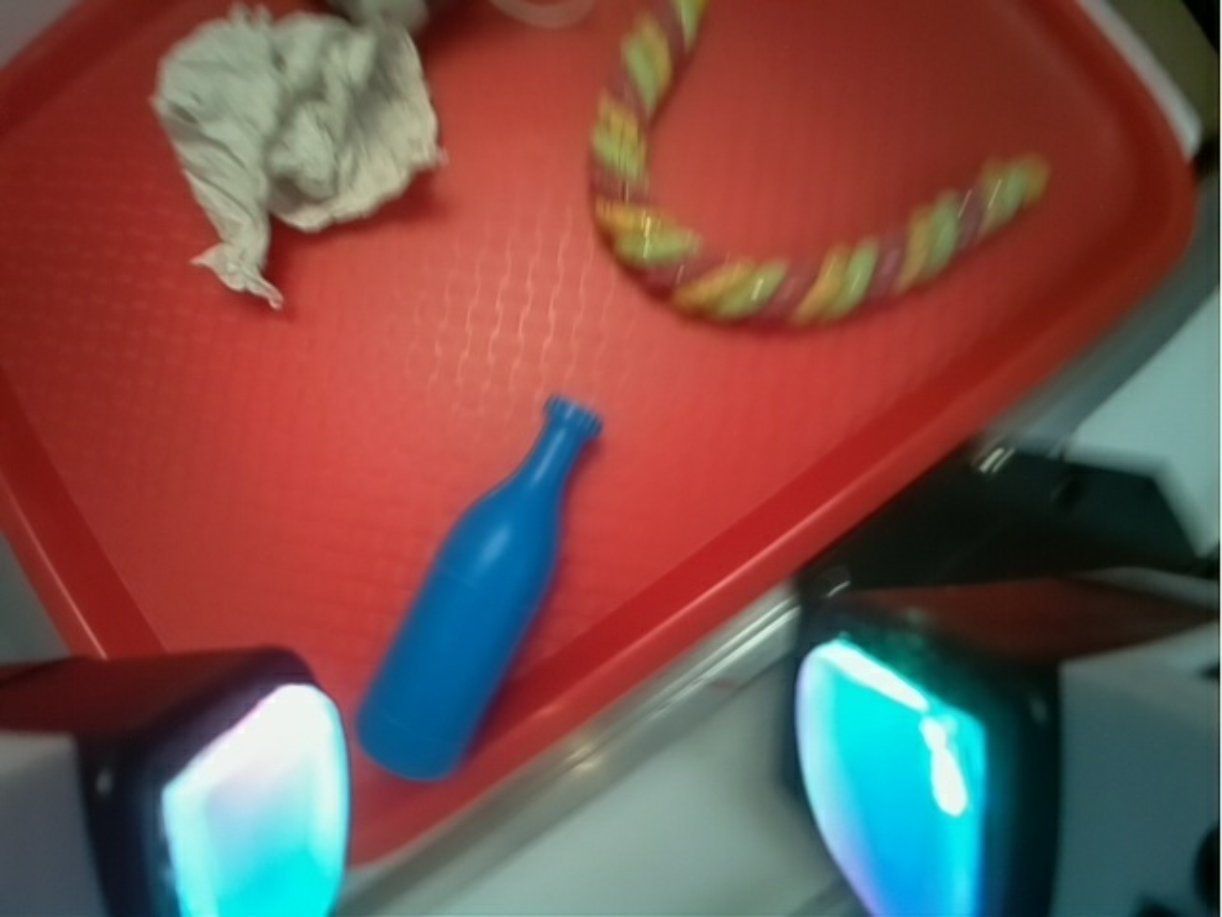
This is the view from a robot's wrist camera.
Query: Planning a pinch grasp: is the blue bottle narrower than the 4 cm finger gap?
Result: Yep.
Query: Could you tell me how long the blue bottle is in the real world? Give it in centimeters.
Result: Around 10.7 cm.
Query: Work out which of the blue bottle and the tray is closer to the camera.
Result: The blue bottle.
